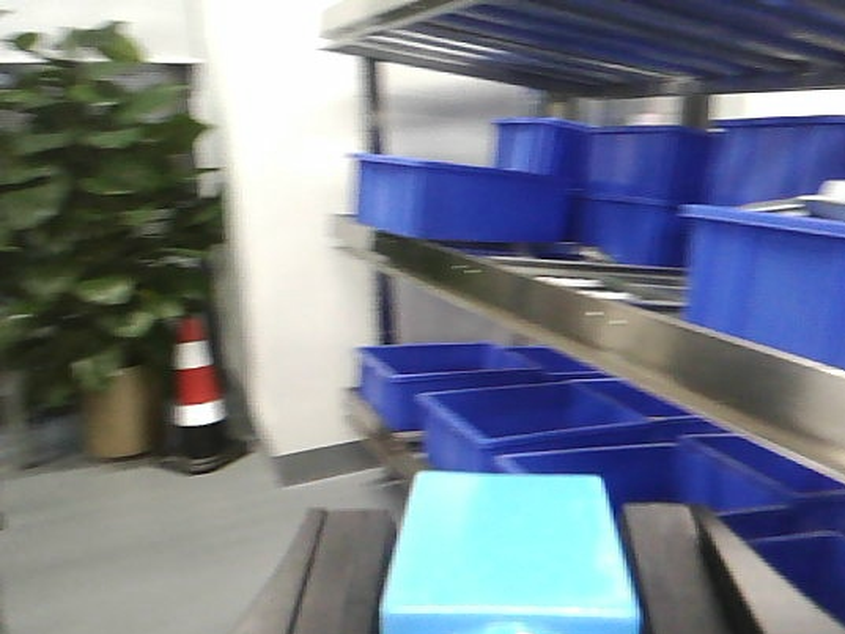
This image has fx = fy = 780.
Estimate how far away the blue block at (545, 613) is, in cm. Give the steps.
Physical size ≈ 3.0 cm
Endpoints: (381, 613), (639, 613)
Size in the image = 639 - 381 = 258 px
Distance from the camera = focal length × physical size / size in the image = 780 × 3.0 / 258 = 9.1 cm
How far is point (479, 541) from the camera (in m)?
0.101
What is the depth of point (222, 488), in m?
2.568
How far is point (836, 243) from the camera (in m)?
0.847
